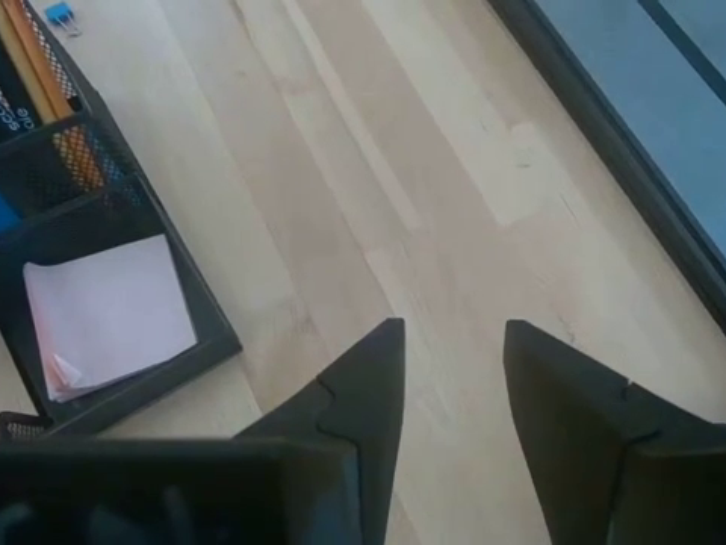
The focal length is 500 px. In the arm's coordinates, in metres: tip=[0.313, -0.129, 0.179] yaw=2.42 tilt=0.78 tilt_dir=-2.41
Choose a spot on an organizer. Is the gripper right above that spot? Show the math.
Organizer: at (62, 168)
Going straight down, the gripper lands at: (392, 435)
Offset right in the image ≈ -0.174 m
Offset up in the image ≈ 0.120 m
Image right, in the arm's axes = (cos(yaw), sin(yaw)) = (cos(2.42), sin(2.42)) = (-0.751, 0.661)
Image up, in the arm's axes = (-sin(yaw), cos(yaw)) = (-0.661, -0.751)
Move = offset right × image right + offset up × image up = -0.174 × (-0.751, 0.661) + 0.120 × (-0.661, -0.751) = (0.051, -0.205) m
New position = tip + move = (0.313, -0.129) + (0.051, -0.205) = (0.364, -0.334) m
Distance to move = √(0.051² + (-0.205)²) = 0.211 m
Lined up (within 0.02 m)? 0.211 ≥ 0.02, so no
